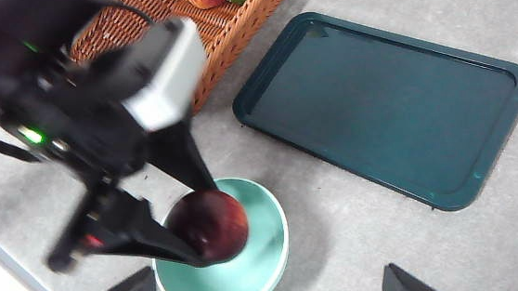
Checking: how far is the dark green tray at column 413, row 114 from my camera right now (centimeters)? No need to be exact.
Its depth is about 41cm.
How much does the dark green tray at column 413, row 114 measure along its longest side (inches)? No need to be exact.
I'd put the dark green tray at column 413, row 114 at 11in.
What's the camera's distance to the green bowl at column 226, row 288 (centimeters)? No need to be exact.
Its depth is about 38cm.
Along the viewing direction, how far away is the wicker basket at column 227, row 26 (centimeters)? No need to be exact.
About 45cm from the camera.
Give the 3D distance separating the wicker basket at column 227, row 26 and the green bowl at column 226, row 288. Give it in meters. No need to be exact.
About 0.27m apart.
